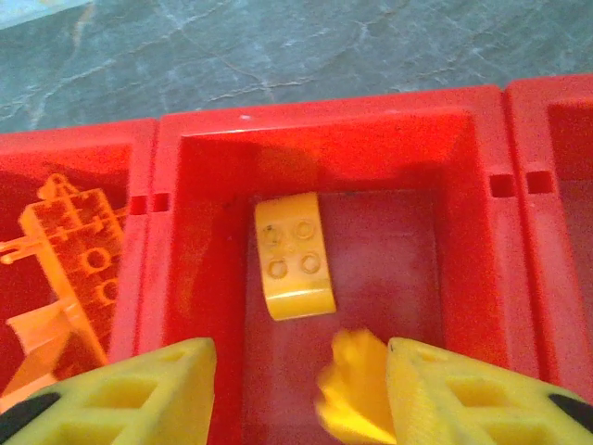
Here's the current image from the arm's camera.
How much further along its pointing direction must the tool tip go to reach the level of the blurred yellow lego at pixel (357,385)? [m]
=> 0.030m
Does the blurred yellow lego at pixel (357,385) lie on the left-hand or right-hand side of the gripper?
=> right
